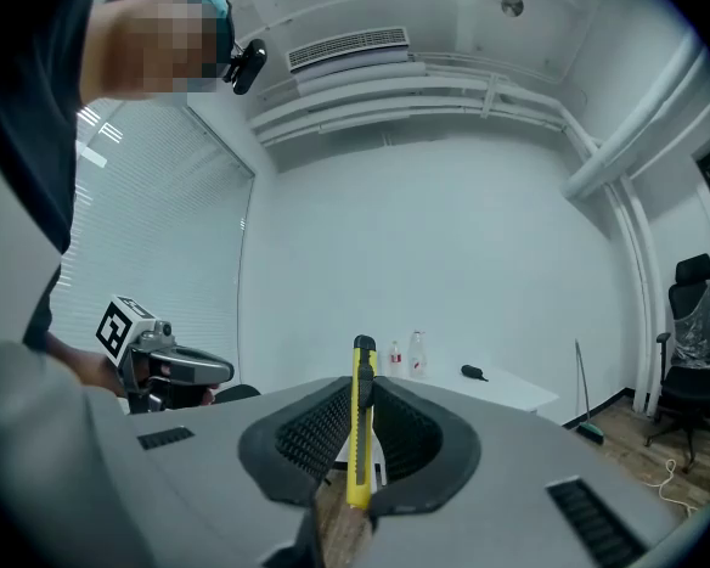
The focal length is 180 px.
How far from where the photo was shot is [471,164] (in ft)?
4.111

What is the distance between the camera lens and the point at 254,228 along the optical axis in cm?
133.2

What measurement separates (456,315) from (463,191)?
0.978 metres

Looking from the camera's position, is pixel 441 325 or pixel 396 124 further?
pixel 396 124

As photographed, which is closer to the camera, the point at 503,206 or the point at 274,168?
the point at 503,206

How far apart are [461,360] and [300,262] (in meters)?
1.350

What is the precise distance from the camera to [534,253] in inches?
40.18

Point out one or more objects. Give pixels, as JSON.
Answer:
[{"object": "utility knife", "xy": [362, 422]}]

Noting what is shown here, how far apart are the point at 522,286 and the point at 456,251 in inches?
21.88

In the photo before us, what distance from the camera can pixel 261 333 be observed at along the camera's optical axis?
1291mm

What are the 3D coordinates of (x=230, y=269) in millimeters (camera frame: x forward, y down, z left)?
(1099, -97, 828)

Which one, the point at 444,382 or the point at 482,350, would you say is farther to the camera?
the point at 482,350

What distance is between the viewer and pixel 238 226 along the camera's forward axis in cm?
118.7

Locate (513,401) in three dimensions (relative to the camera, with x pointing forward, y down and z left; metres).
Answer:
(0.507, 0.478, -0.630)

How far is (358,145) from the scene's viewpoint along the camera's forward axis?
1.527 meters

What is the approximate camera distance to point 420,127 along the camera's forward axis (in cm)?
143.3

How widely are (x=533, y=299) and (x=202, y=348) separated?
6.972 feet

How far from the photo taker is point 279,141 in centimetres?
139.2
